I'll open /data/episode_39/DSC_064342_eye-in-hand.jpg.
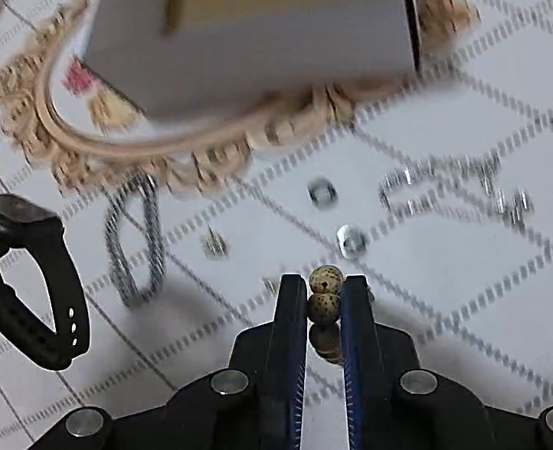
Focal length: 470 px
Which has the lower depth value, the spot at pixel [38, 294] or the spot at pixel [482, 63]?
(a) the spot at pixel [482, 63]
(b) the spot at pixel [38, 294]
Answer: (a)
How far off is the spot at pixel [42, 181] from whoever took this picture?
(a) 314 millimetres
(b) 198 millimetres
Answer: (a)
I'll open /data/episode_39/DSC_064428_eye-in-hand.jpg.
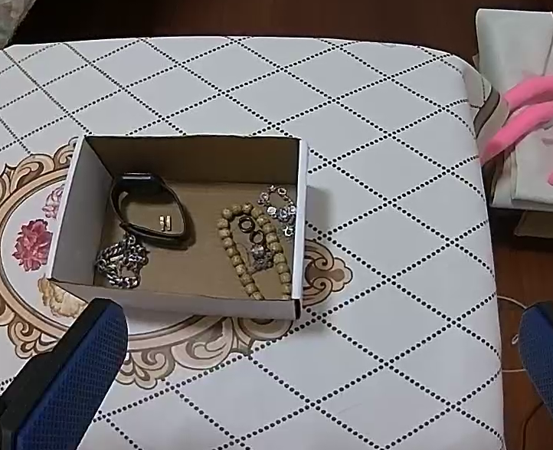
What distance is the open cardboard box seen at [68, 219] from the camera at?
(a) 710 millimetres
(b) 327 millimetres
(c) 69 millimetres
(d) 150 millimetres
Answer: (b)
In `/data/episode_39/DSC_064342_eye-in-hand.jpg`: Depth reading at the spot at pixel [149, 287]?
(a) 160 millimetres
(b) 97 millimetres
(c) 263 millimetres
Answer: (c)
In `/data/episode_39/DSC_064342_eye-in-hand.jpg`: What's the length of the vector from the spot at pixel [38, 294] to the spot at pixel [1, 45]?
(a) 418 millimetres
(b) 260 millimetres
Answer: (b)
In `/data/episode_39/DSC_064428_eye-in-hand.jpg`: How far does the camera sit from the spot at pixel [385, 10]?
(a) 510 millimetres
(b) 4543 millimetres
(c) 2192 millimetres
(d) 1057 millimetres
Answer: (d)
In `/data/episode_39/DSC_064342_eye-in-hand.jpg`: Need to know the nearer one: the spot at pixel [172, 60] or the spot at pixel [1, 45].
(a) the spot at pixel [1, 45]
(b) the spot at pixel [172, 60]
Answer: (b)
